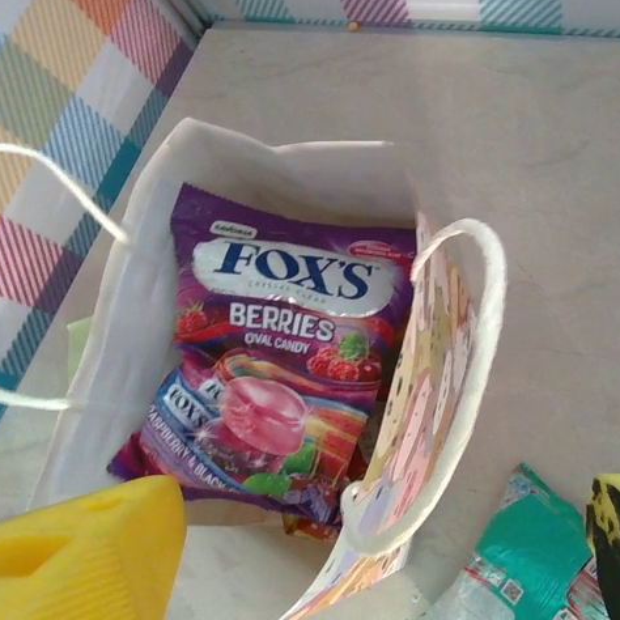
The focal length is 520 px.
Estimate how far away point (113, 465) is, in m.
0.241
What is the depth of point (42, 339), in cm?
68.2
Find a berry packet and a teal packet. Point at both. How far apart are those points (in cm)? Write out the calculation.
Berry packet: pixel (293, 306), depth ≈ 24.0 cm
Teal packet: pixel (531, 570), depth ≈ 33.8 cm
Offset across the image ≈ 22.5 cm
Depth offset = 33.8 - 24.0 = 9.8 cm
Total distance = √(offset across the image² + depth offset²) = √(22.5² + 9.8²) = 24.5 cm
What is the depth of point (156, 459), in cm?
23.9
